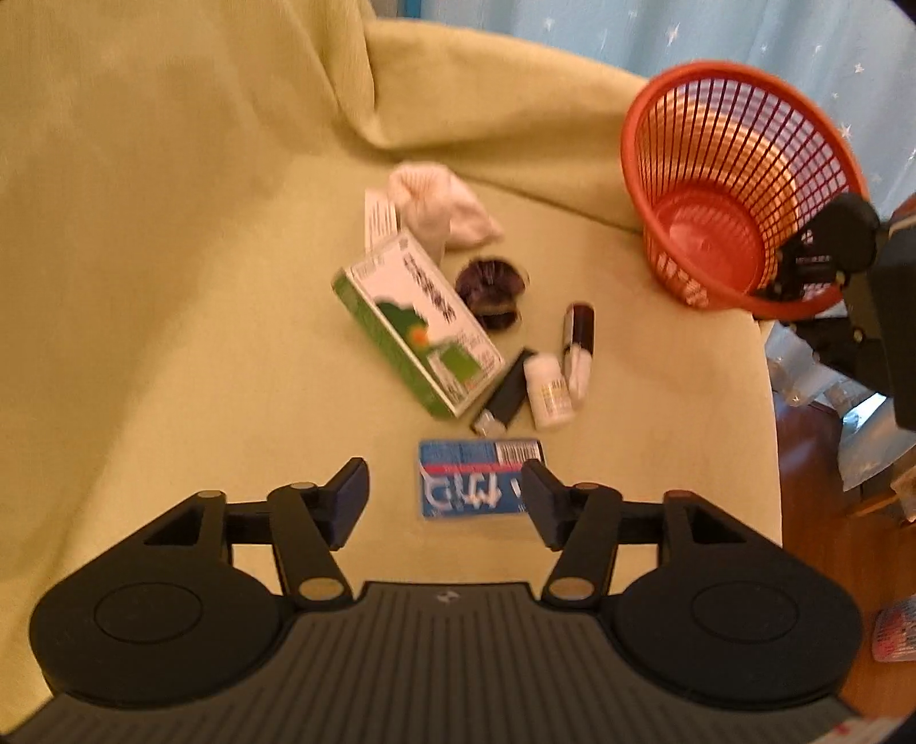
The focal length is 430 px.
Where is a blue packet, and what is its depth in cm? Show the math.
Pixel: (481, 478)
Opposite edges: (480, 439), (482, 515)
Span in pixels = sqrt((482 - 480)**2 + (515 - 439)**2) = 76 px
Actual span ~ 4.6 cm
Depth = focal length * actual span / span in pixels = 430 * 4.6 / 76 = 26.0 cm
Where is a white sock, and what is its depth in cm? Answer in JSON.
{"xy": [441, 206], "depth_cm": 34.0}
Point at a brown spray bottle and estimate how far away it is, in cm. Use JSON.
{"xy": [579, 338], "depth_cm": 32.9}
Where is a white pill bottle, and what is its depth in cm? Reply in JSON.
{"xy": [549, 390], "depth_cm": 29.6}
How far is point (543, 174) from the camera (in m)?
0.429
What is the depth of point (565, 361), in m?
0.328
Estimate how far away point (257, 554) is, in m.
0.232
